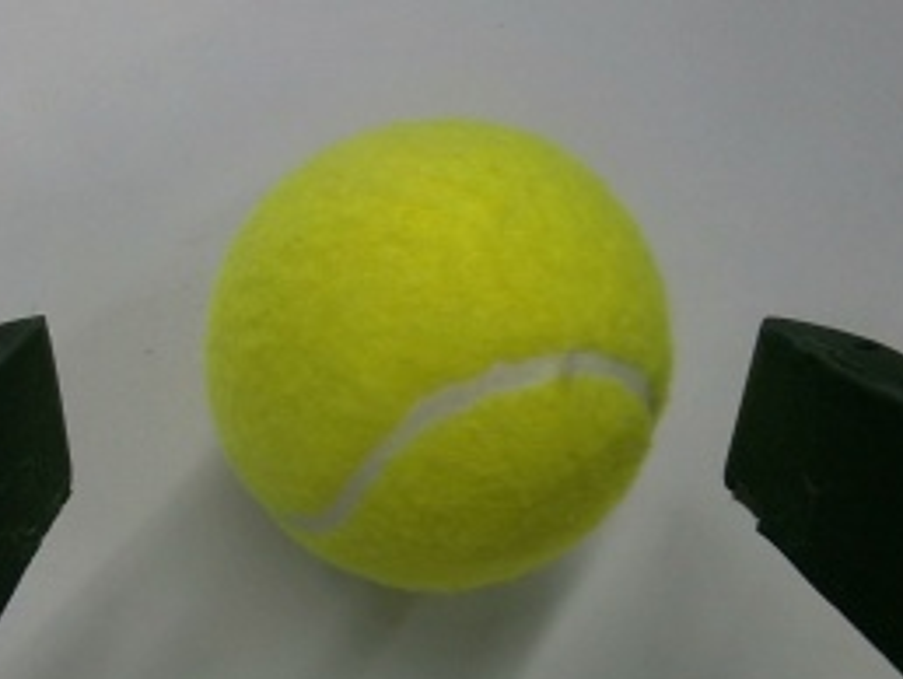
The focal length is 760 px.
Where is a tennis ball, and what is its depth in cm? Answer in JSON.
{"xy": [439, 323], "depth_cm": 8.2}
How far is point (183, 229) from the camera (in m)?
0.160
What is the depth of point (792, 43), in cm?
21.0
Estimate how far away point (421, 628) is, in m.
0.128
